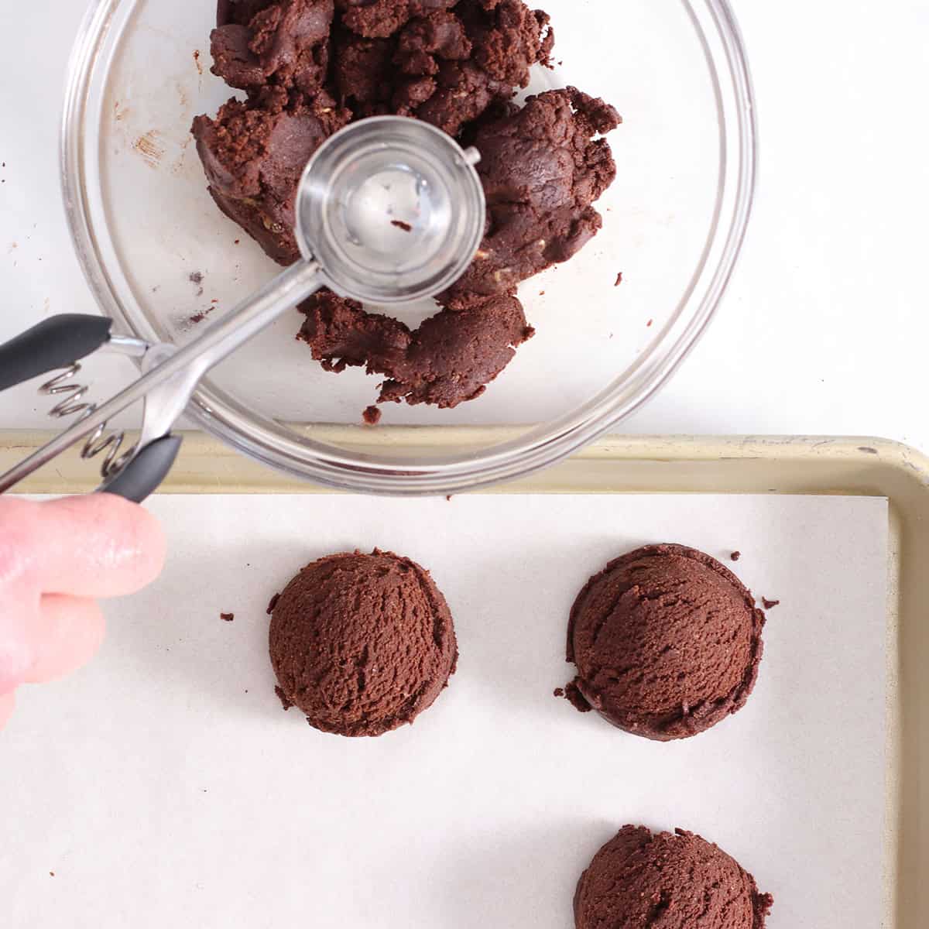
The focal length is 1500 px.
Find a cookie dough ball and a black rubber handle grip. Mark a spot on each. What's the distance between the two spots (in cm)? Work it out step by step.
Cookie dough ball: at (664, 642), depth ≈ 42.2 cm
Black rubber handle grip: at (144, 470), depth ≈ 34.8 cm
Difference in the image plane ≈ 13.9 cm
Depth difference = 42.2 - 34.8 = 7.4 cm
Straight-line distance = sqrt(difference in the image plane^2 + depth difference^2) = sqrt(13.9^2 + 7.4^2) = 15.7 cm
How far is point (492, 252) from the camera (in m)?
0.373
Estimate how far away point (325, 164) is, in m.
0.363
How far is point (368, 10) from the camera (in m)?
0.363
